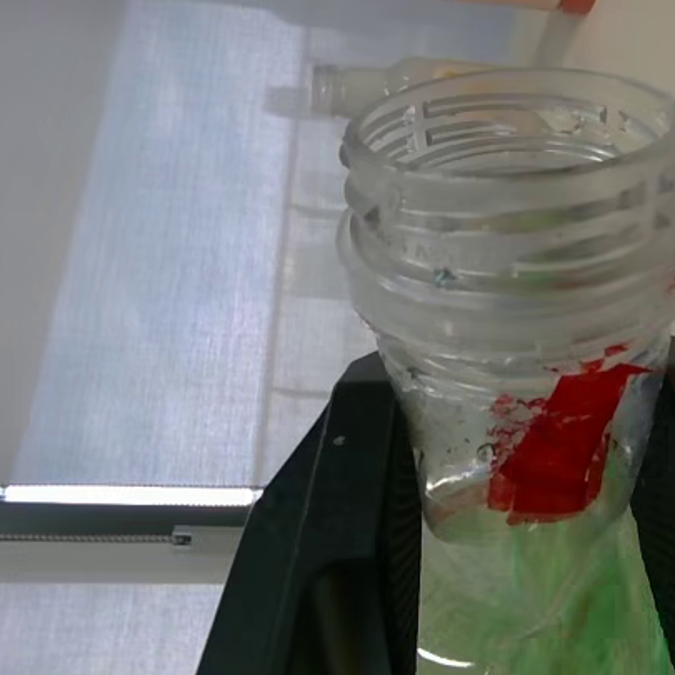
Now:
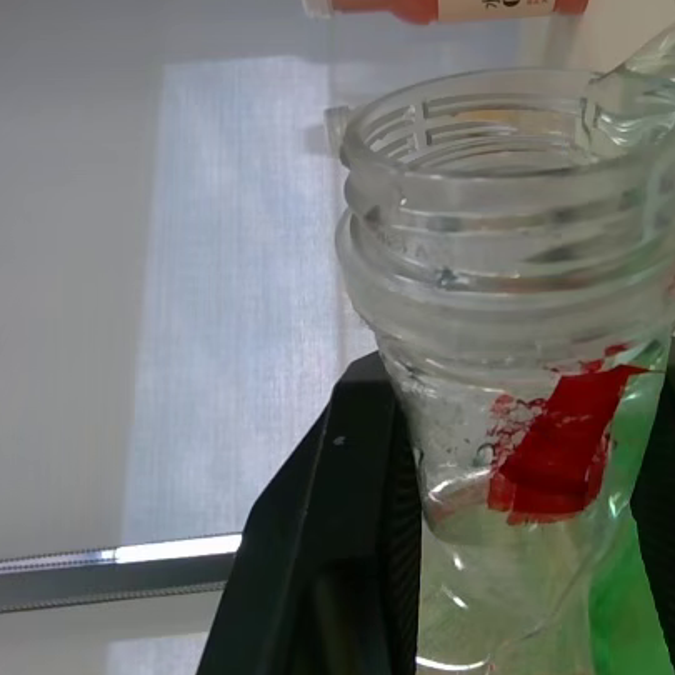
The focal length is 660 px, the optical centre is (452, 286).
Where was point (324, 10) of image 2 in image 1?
out of view
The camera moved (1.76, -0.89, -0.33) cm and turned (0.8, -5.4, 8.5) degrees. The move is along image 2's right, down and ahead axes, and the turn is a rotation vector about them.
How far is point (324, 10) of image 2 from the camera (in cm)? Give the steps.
In image 1: out of view, so can't triangulate
Estimated depth: about 47.7 cm
